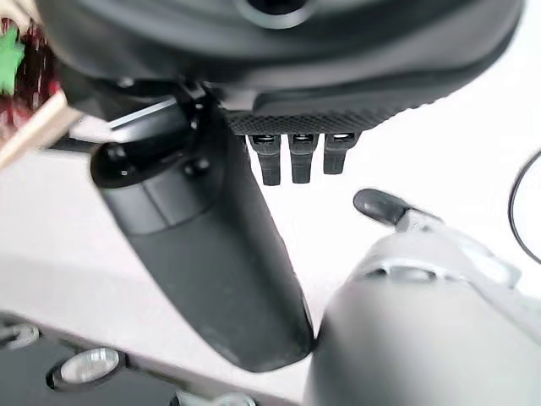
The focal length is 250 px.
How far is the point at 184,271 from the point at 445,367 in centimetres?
8.3

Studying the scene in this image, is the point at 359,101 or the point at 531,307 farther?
the point at 531,307

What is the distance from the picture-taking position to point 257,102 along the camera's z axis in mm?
64

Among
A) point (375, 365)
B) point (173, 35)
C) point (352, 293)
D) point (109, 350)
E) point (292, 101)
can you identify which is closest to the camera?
point (173, 35)

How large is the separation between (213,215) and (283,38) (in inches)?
1.54

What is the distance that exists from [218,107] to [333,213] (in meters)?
0.549

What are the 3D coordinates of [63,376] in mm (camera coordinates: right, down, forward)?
(-564, 462, 696)

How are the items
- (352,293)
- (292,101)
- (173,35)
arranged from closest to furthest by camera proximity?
(173,35), (292,101), (352,293)

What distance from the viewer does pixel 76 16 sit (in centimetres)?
4.1

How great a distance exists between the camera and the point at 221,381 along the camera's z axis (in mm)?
660

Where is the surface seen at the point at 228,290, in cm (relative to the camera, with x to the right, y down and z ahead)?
(-1.1, 2.3, 7.3)

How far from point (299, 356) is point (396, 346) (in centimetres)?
3.7

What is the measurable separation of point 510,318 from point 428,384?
51mm

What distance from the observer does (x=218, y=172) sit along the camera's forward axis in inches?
2.44

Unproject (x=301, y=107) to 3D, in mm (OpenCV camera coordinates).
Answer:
(9, -27, 67)

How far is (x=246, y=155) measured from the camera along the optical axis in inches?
3.05

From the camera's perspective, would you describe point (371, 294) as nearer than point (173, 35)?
No

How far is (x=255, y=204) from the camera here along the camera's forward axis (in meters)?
0.075

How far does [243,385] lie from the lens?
25.20 inches

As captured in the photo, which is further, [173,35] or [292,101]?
[292,101]

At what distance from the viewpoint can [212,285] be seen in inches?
2.77

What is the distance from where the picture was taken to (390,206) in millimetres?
519

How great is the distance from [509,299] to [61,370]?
102.0 cm
